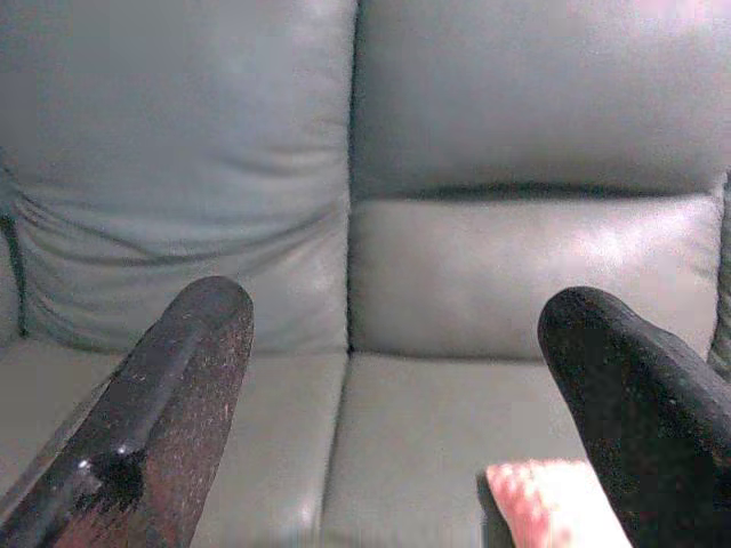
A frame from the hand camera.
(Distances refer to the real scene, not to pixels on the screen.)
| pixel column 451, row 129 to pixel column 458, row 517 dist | 17 in |
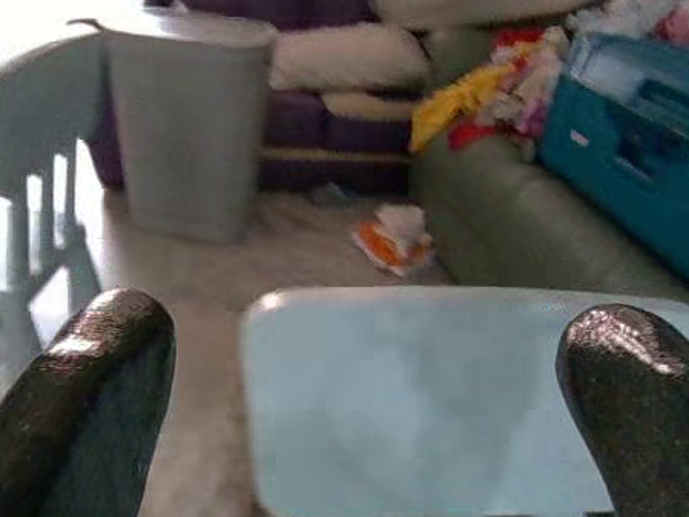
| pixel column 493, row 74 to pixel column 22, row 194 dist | 37 in |
